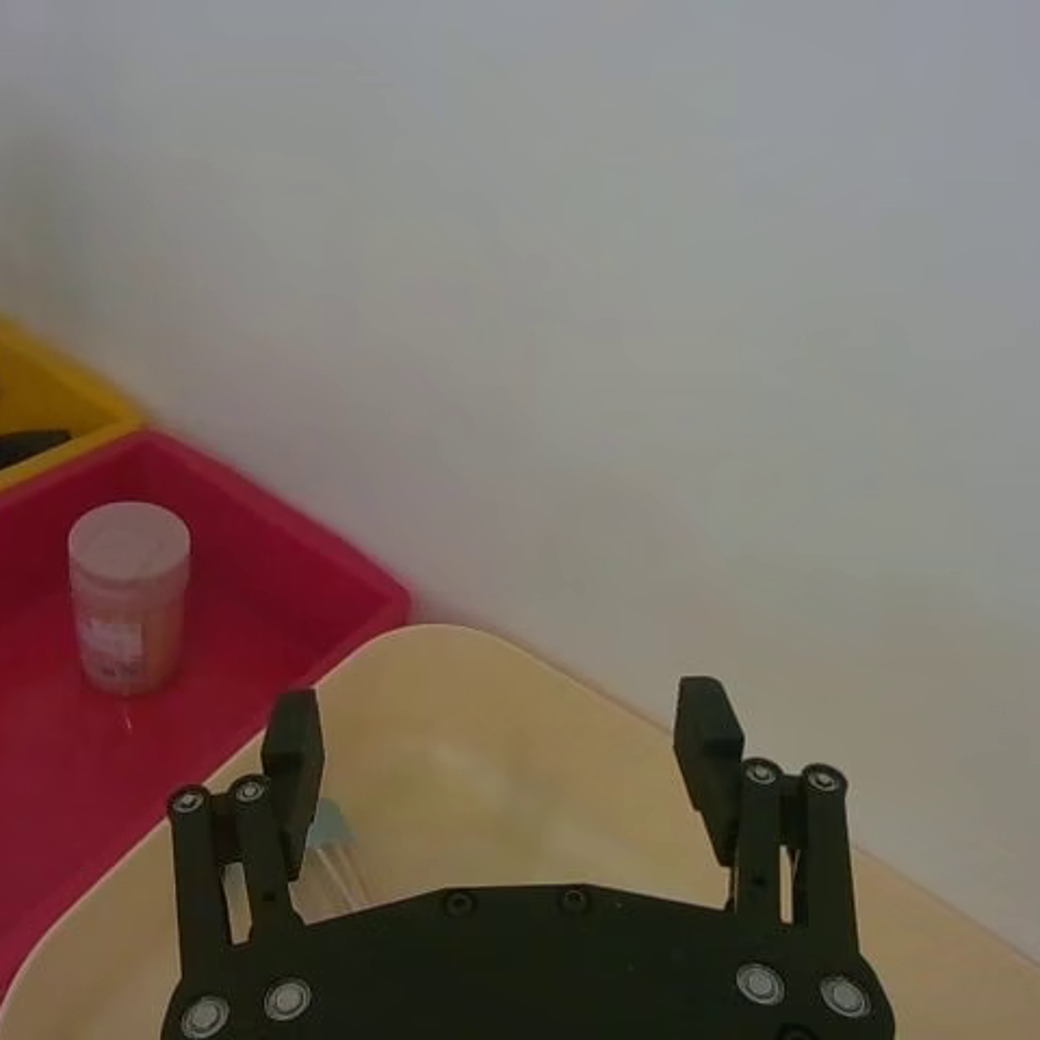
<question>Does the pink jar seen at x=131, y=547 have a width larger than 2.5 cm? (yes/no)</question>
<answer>Yes.</answer>
